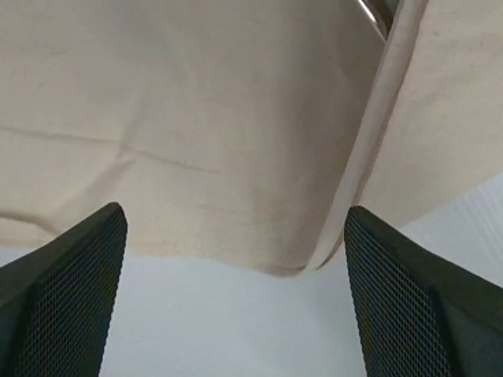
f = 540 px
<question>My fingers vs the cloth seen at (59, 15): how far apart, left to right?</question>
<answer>left: 81 mm</answer>
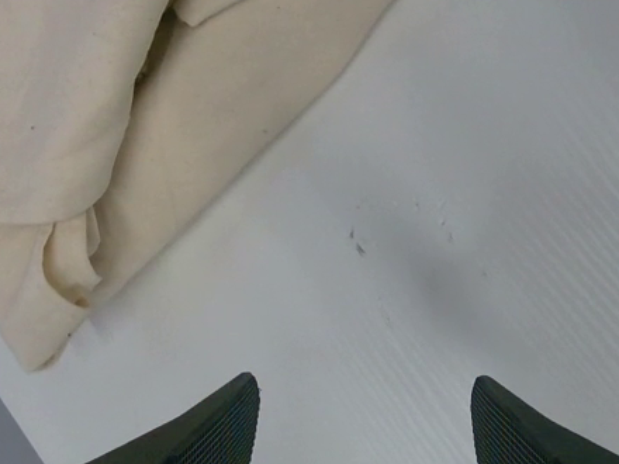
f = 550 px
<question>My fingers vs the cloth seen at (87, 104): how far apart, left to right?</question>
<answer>left: 108 mm</answer>
